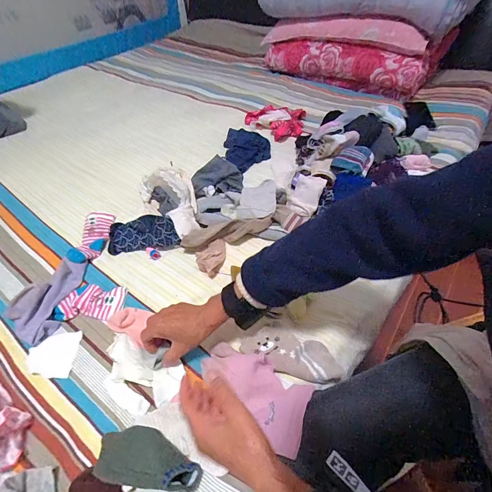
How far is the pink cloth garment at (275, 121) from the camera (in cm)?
92.8
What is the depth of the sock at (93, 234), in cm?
64.2
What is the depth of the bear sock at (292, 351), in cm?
44.4
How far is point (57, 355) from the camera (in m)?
0.477
